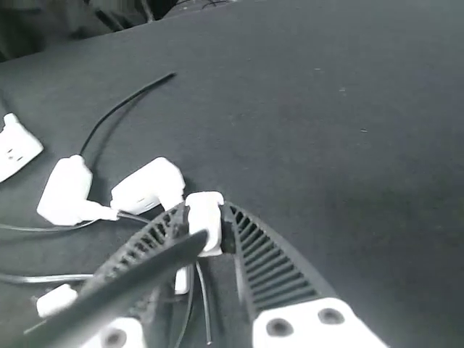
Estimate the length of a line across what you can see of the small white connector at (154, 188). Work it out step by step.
True size ≈ 5.6 cm
Opposite edges: (118, 210), (180, 173)
Apparent size = √((180 − 118)² + (210 − 173)²) = 72 px
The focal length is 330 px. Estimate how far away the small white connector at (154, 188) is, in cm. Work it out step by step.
Distance from the camera = focal length × true size ÷ apparent size = 330 × 5.6 ÷ 72 = 25.7 cm
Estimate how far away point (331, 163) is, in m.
0.25
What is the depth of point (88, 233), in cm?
26.2
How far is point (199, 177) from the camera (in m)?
0.27
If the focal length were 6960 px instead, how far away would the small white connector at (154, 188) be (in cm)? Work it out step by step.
Distance from the camera = focal length × true size ÷ apparent size = 6960 × 5.6 ÷ 72 = 541.3 cm
